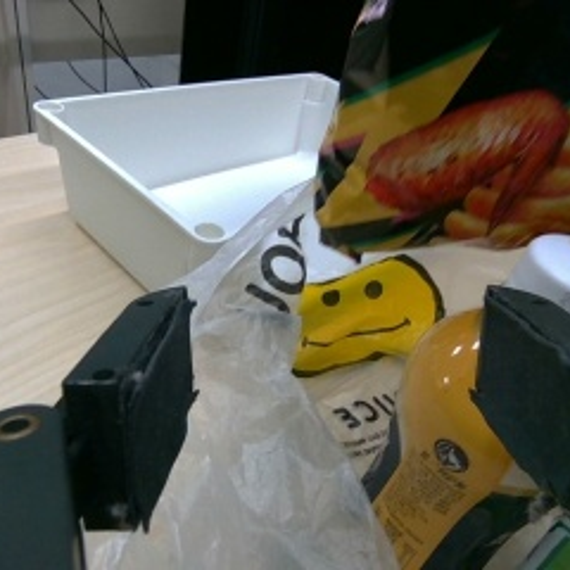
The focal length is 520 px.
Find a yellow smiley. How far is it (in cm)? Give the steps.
Location: (371, 309)
Edge pixels: (353, 273), (373, 357)
Apparent size = √((373 − 353)² + (357 − 273)²) = 86 px
True size ≈ 5.5 cm
Distance = focal length × true size / apparent size = 520 × 5.5 / 86 = 33.3 cm
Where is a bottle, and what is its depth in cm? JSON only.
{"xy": [454, 464], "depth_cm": 14.3}
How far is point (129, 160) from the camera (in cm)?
41.0
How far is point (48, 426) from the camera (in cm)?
6.4
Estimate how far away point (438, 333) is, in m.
0.156
